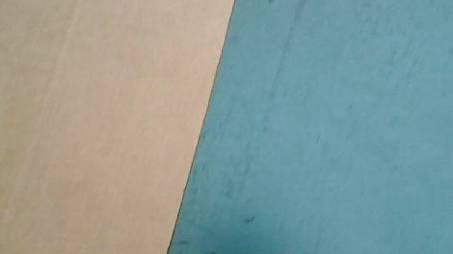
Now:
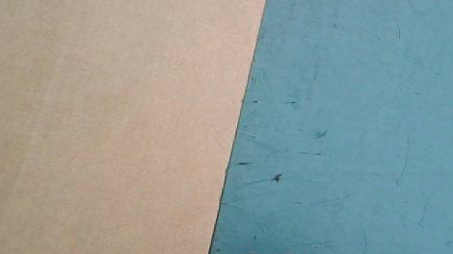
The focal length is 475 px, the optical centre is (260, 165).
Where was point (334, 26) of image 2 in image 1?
[266, 127]
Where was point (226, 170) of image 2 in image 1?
[168, 249]
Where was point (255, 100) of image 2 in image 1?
[196, 188]
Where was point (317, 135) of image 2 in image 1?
[246, 220]
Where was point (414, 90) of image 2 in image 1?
[327, 186]
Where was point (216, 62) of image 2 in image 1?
[165, 154]
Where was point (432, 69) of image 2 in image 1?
[343, 169]
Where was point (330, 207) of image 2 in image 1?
out of view
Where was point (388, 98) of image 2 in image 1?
[306, 192]
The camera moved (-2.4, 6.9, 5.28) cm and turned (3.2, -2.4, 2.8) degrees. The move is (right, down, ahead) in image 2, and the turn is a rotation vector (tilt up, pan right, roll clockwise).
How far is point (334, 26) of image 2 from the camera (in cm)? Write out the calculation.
In image 1: (266, 127)
Lens distortion: small
Without the rotation = (266, 127) rotated by (-3.2, 2.4, -2.8) degrees = (285, 153)
Parallax in y = 153 - 26 = 127 px
Pixels from centre = 153 - 165 = -12 px
Depth = (focal length · move down - pixels from centre · move ahead) / parallax = (475 · 6.9 - (-12) · 5.28) / 127 = (3277.5 - (-63.36)) / 127 = 3340.86 / 127 = 26.3 cm
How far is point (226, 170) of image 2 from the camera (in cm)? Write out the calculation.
In image 1: (168, 249)
Lens distortion: small
Without the rotation = (168, 249) rotated by (-3.2, 2.4, -2.8) degrees = (192, 280)
Parallax in y = 280 - 170 = 110 px
Pixels from centre = 280 - 165 = 115 px
Depth = (focal length · move down - pixels from centre · move ahead) / parallax = (475 · 6.9 - 115 · 5.28) / 110 = (3277.5 - 607.2) / 110 = 2670.3 / 110 = 24.3 cm
